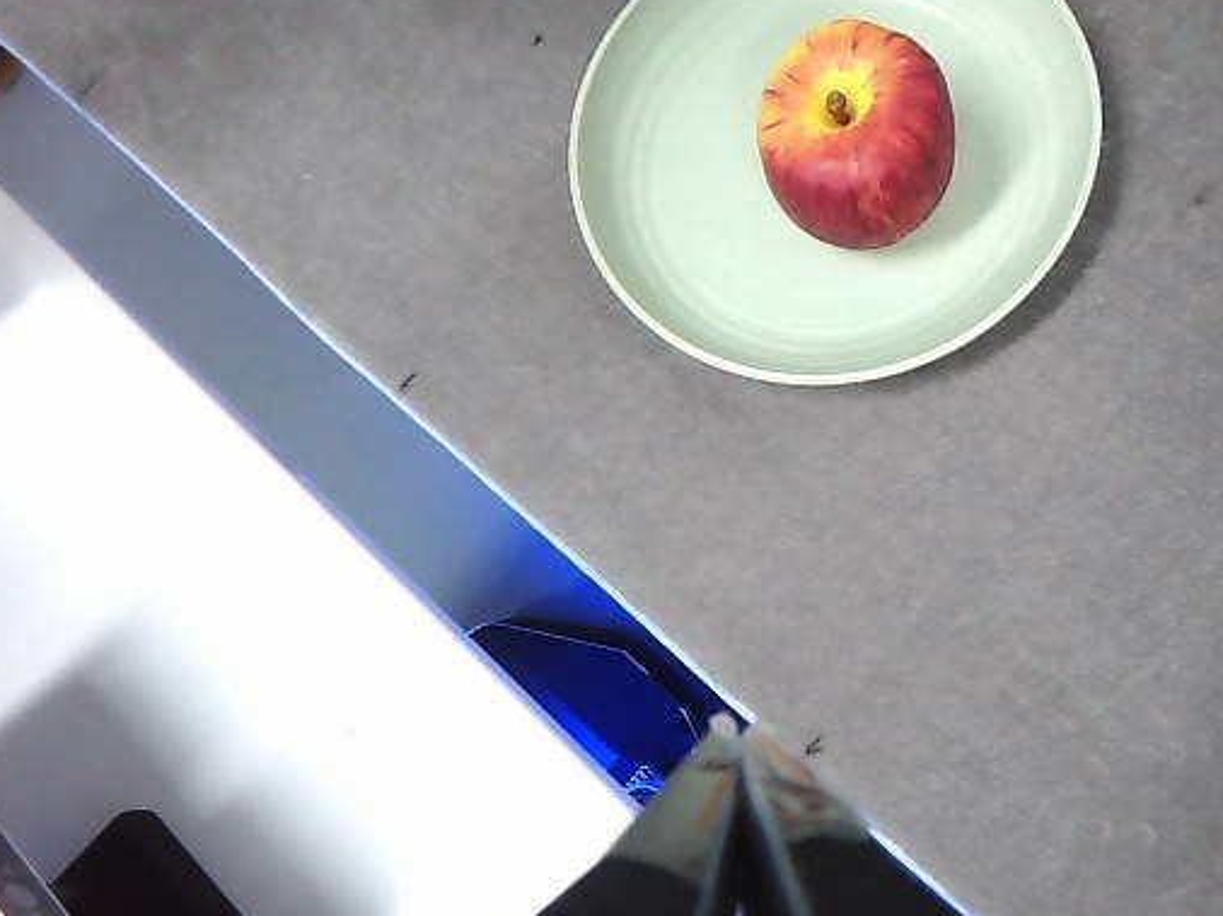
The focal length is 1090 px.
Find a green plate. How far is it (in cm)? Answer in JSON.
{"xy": [687, 233], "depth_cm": 43.5}
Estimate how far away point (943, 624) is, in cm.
39.0
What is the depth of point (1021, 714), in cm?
37.9
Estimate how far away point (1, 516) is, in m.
0.45
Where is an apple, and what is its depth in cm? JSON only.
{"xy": [854, 131], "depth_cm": 36.3}
